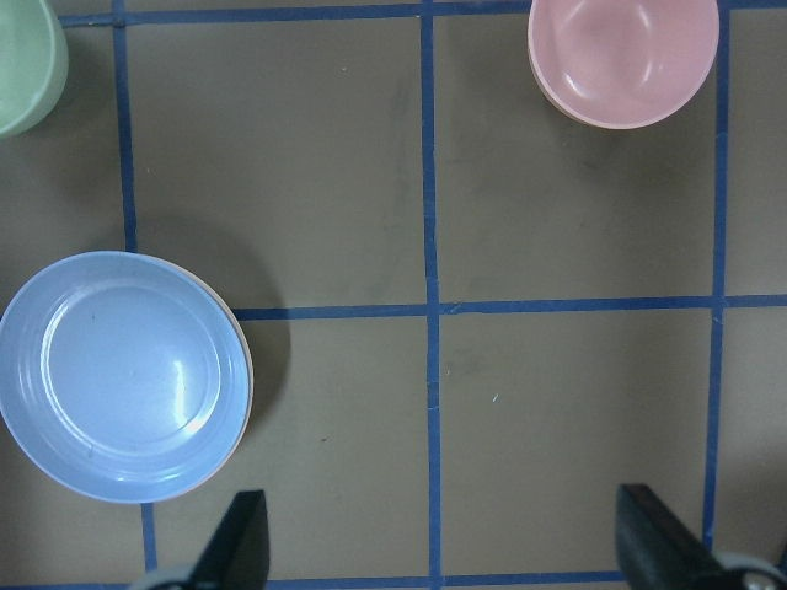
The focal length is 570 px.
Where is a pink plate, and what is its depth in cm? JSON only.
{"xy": [619, 64], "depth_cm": 45.0}
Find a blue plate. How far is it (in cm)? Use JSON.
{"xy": [127, 361], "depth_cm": 47.3}
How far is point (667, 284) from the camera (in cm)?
47.5
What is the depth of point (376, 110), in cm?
46.0
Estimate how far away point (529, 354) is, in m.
0.480
